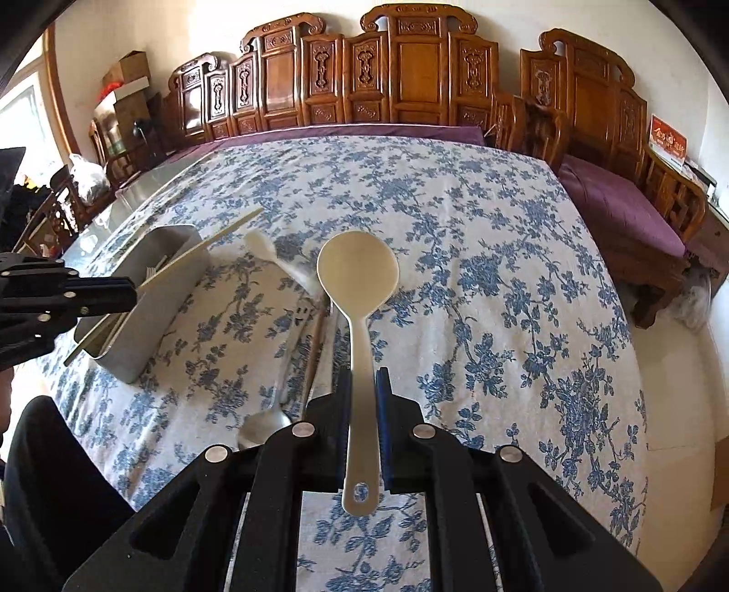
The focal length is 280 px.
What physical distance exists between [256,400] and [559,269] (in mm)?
356

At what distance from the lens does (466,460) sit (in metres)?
0.065

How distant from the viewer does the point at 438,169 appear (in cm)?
45.8

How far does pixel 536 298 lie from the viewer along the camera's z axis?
0.255 metres

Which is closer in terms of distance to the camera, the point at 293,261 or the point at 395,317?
the point at 395,317

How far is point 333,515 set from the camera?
15.2cm

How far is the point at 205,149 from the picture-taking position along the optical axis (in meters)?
1.237

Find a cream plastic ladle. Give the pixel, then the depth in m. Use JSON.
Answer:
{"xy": [358, 273], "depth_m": 0.179}

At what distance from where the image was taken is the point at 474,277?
0.279m

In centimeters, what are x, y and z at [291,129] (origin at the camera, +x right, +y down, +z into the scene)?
(-35.6, -88.5, 115.8)

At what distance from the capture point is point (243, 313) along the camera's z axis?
274 millimetres

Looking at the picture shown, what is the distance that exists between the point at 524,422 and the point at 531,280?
163 mm

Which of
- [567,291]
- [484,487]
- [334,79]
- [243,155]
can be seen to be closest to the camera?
[484,487]

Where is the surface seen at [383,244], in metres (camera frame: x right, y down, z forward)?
(0.014, -0.043, 0.191)

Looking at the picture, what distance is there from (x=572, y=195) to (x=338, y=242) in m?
0.772

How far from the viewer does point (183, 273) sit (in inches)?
11.17

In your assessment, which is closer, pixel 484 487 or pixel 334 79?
pixel 484 487

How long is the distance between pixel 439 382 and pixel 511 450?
14.7 cm
